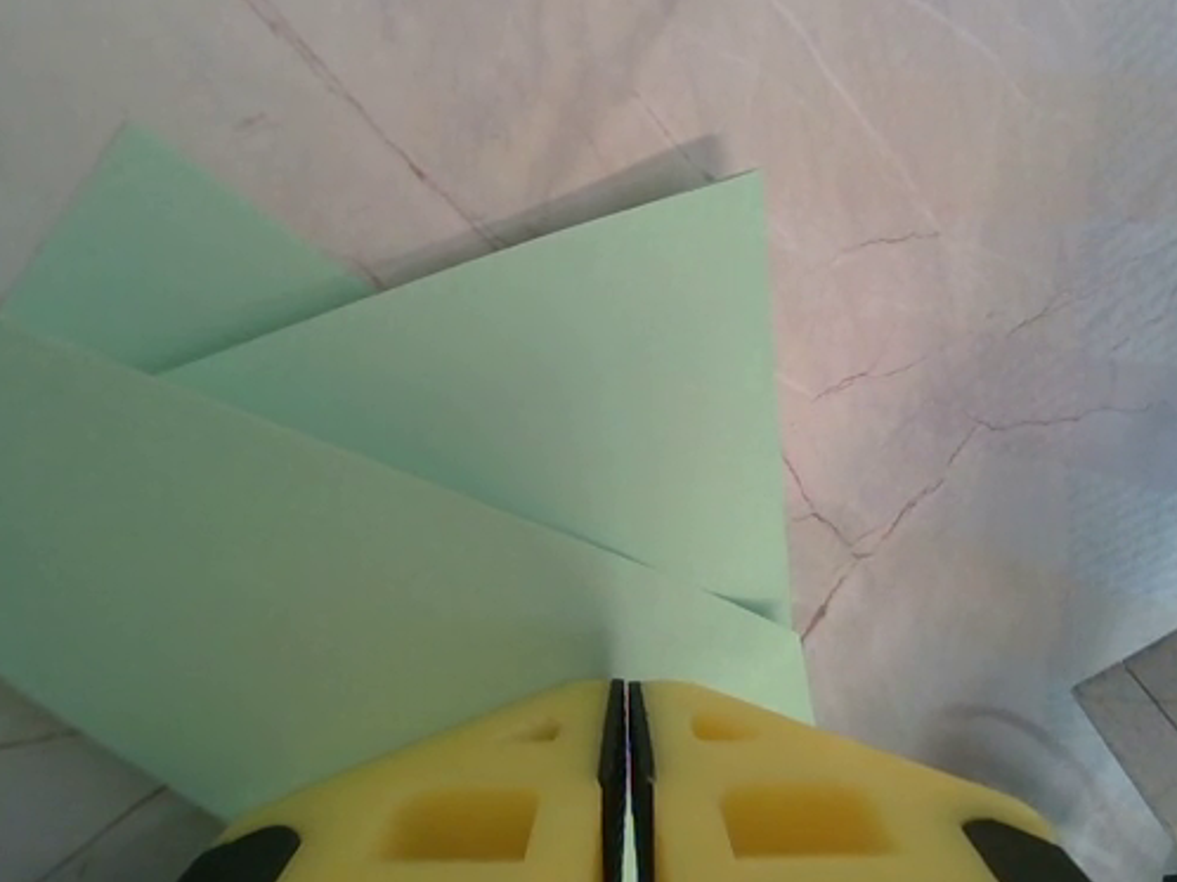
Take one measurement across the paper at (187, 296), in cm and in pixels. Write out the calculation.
True size ≈ 1.3 cm
Endpoints: (140, 368), (250, 203)
Size in pixels = √((250 − 140)² + (368 − 203)²) = 198 px
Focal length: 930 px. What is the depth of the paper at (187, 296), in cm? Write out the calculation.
Depth = focal length × true size ÷ size in pixels = 930 × 1.3 ÷ 198 = 6.1 cm
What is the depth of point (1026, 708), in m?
0.190
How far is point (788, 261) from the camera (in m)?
0.104
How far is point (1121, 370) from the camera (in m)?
0.192
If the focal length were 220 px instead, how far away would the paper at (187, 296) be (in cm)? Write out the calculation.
Depth = focal length × true size ÷ size in pixels = 220 × 1.3 ÷ 198 = 1.4 cm
